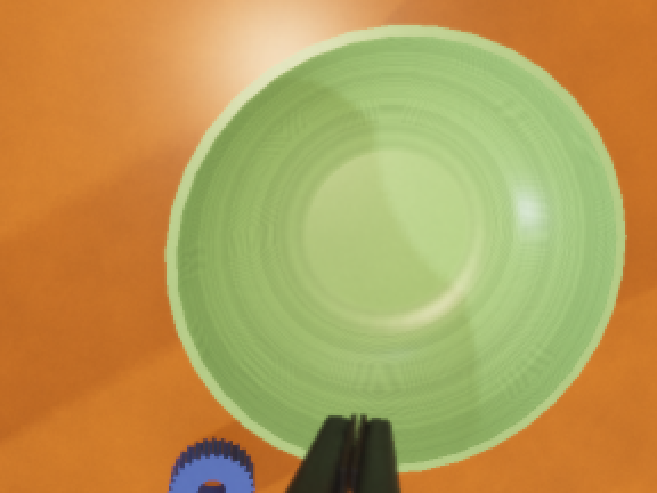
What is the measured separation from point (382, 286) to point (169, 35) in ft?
0.353

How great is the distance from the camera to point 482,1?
261mm

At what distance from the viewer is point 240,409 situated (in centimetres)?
24.8

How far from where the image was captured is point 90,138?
0.862 ft

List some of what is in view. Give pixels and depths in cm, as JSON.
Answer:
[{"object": "bowl", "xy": [395, 243], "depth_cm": 27.7}]

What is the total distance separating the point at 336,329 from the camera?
28.3cm

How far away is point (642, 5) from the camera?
0.266m

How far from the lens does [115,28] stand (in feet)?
0.834

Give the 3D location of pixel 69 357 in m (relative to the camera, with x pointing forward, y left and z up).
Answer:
(0.282, 0.085, -0.036)

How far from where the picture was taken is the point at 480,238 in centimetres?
27.9

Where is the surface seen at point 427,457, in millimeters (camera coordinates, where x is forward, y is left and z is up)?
(260, -32, -67)

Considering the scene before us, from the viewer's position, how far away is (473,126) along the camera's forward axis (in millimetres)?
262
